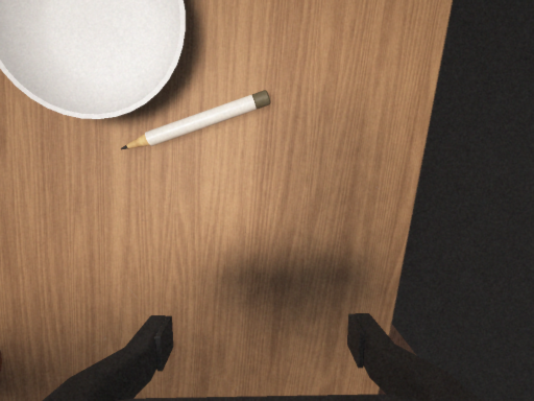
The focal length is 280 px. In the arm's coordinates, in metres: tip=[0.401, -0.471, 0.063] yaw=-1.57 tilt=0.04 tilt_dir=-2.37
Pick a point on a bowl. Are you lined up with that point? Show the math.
Bowl: pixel (91, 52)
Going straight down, the gripper lands at: (257, 255)
Gap right in the picture ≈ -0.115 m
Gap up in the picture ≈ 0.153 m
Picture right, in the arm's axes = (cos(yaw), sin(yaw)) = (cos(-1.57), sin(-1.57)) = (0.001, -1.000)
Picture up, in the arm's axes = (-sin(yaw), cos(yaw)) = (1.000, 0.001)
Move = gap right · picture right + gap up · picture up = -0.115 · (0.001, -1.000) + 0.153 · (1.000, 0.001) = (0.153, 0.115) m
Target = tip + move = (0.401, -0.471) + (0.153, 0.115) = (0.554, -0.356) m
Distance to move = √(0.153² + 0.115²) = 0.191 m
Lined up (within 0.02 m)? 0.191 ≥ 0.02, so no
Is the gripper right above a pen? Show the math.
Pen: pixel (201, 120)
Going straight down, the gripper lands at: (257, 255)
Gap right in the picture ≈ -0.040 m
Gap up in the picture ≈ 0.107 m
Picture right, in the arm's axes = (cos(yaw), sin(yaw)) = (cos(-1.57), sin(-1.57)) = (0.001, -1.000)
Picture up, in the arm's axes = (-sin(yaw), cos(yaw)) = (1.000, 0.001)
Move = gap right · picture right + gap up · picture up = -0.040 · (0.001, -1.000) + 0.107 · (1.000, 0.001) = (0.107, 0.040) m
Target = tip + move = (0.401, -0.471) + (0.107, 0.040) = (0.508, -0.431) m
Distance to move = √(0.107² + 0.040²) = 0.114 m
Lined up (within 0.02 m)? 0.114 ≥ 0.02, so no
